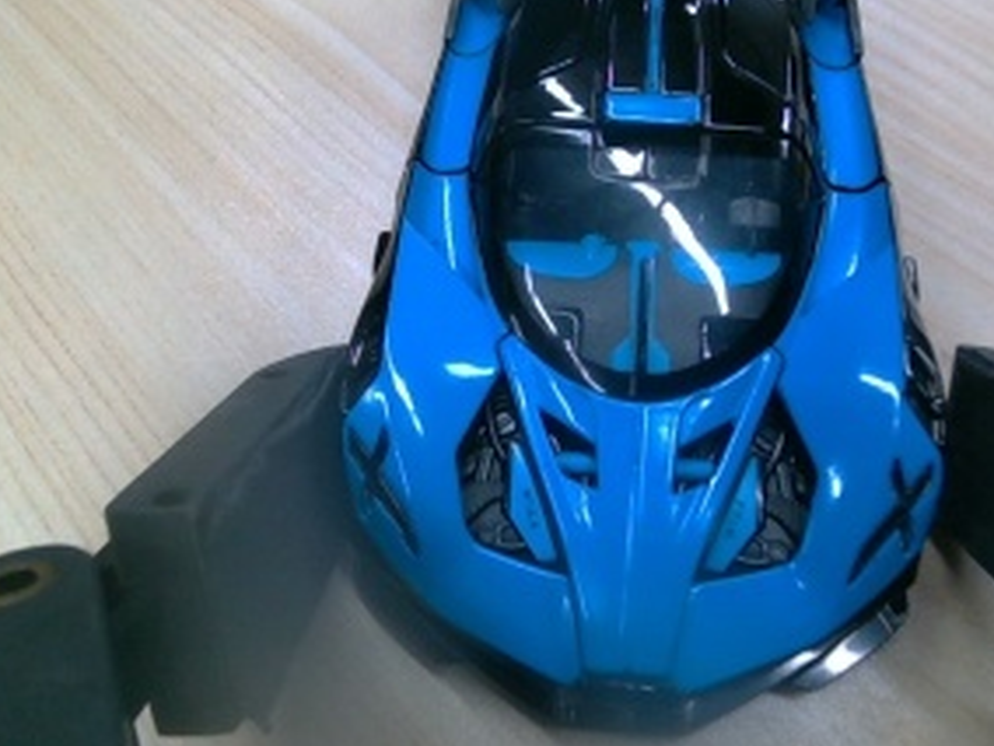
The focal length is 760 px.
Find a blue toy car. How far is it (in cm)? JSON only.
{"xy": [645, 383], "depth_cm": 7.6}
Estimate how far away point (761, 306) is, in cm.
7.8
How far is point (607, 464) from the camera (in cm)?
7.2
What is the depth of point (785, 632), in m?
0.069
